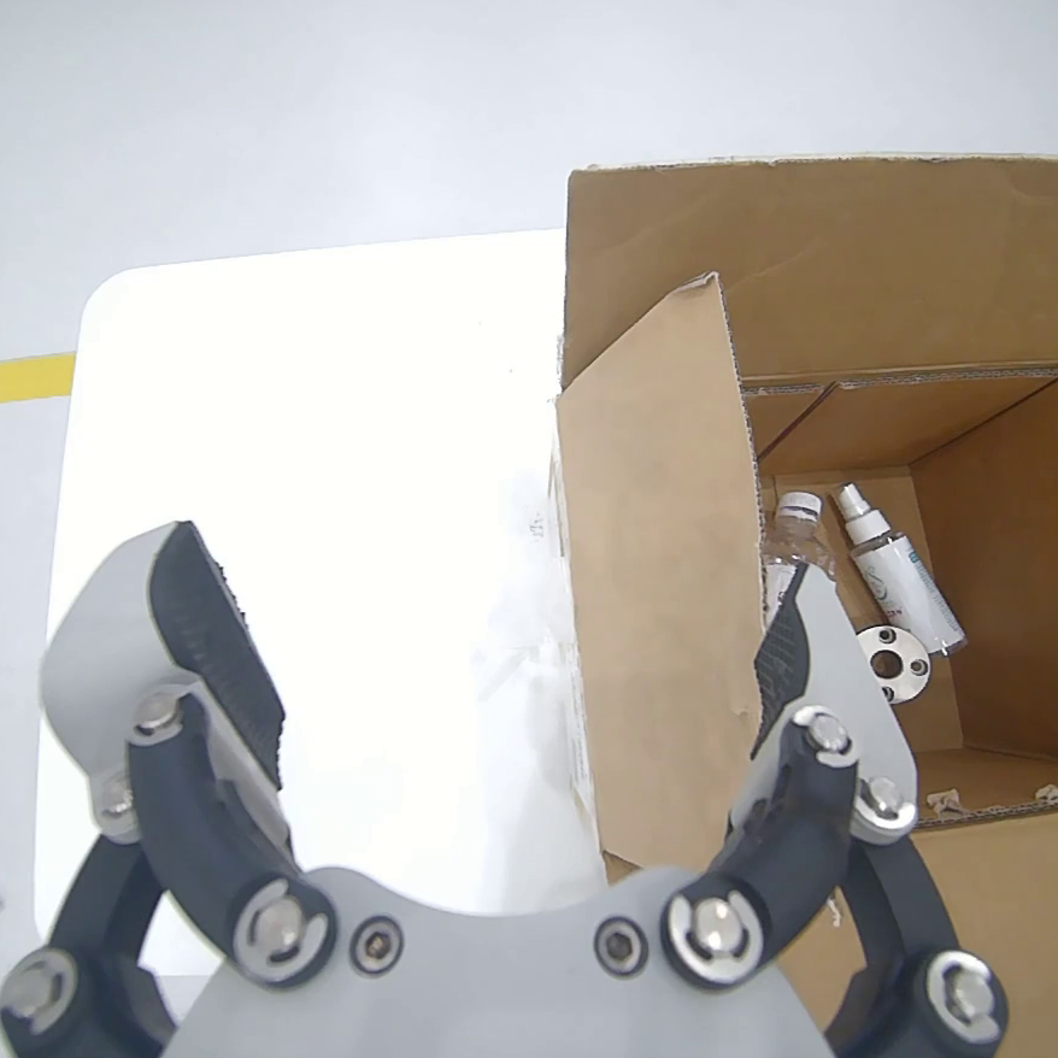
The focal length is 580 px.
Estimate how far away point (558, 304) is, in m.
0.51
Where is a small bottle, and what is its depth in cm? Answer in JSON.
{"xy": [904, 589], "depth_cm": 40.9}
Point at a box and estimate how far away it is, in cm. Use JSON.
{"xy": [888, 324], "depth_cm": 28.3}
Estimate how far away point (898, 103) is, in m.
1.31
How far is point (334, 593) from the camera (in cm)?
45.8
